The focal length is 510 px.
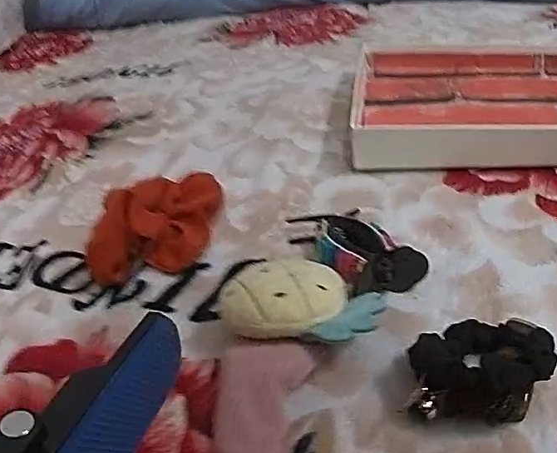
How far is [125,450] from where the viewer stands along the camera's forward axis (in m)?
0.09

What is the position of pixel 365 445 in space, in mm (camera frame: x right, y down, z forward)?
(32, 91, 198)

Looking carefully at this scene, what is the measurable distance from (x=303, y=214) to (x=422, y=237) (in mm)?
83

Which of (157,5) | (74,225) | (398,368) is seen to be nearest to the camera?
(398,368)

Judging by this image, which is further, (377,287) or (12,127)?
(12,127)

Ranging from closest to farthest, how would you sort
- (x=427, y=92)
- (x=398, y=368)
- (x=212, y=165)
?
(x=398, y=368) < (x=212, y=165) < (x=427, y=92)

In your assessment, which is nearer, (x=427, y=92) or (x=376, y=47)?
(x=427, y=92)

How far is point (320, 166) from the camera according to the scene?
1.303 ft

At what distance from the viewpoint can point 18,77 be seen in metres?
0.83

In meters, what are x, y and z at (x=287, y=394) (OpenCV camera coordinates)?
(0.002, 0.072, 0.215)

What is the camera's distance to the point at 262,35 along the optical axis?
776 millimetres

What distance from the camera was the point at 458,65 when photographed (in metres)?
0.54

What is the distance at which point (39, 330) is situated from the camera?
0.921 feet

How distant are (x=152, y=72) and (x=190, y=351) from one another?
20.76 inches

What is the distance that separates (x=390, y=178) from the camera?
14.74 inches

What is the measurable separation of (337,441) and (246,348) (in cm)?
5.8

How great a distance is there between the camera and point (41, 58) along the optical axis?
0.94 metres

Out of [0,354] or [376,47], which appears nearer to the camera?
[0,354]

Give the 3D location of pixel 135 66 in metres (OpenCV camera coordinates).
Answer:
(-0.225, -0.233, 0.734)

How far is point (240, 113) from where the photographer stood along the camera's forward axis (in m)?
0.51

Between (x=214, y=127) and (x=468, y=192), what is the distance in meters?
0.26

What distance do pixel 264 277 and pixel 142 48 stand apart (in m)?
0.71

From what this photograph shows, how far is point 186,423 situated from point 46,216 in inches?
9.72
